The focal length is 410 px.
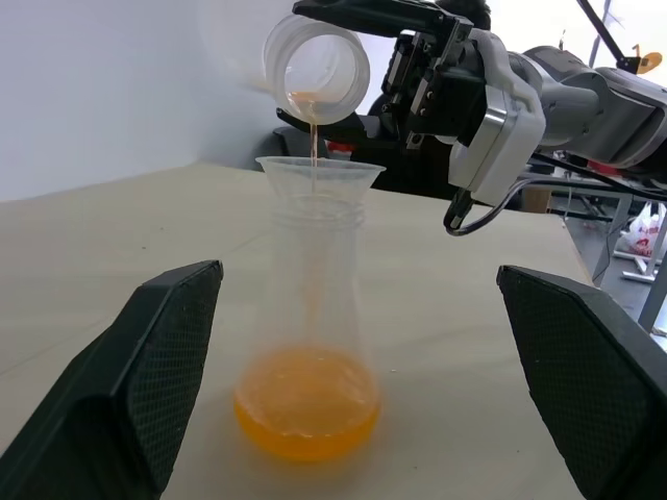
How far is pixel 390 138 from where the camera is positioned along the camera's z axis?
218 mm

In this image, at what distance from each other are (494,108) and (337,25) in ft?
0.254

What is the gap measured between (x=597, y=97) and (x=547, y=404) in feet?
0.779

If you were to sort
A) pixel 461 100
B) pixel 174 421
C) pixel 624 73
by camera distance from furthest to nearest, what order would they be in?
pixel 624 73 → pixel 461 100 → pixel 174 421

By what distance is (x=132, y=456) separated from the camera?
60 mm

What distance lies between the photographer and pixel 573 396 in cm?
6.9

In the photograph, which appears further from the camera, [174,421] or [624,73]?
[624,73]

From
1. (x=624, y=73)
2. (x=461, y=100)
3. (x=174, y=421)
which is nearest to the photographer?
(x=174, y=421)

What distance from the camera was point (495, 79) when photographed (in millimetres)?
178

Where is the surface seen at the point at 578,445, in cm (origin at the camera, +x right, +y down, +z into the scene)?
(4.1, 3.3, 6.8)

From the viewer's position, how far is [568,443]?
7.0 centimetres

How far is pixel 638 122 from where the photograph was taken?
251mm

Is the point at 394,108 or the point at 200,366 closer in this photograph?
the point at 200,366

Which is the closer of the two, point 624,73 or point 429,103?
point 429,103

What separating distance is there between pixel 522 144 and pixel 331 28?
0.324 ft

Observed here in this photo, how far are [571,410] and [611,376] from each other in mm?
11

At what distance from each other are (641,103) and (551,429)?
0.837 ft

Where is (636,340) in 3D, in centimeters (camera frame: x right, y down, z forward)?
(4.8, 1.4, 6.4)

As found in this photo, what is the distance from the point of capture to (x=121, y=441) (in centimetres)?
5.8

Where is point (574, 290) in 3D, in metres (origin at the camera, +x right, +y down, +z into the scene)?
(0.046, 0.007, 0.077)

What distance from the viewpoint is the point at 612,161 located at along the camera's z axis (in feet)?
0.884

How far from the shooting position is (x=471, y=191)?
0.196 meters

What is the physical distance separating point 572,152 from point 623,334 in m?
0.248
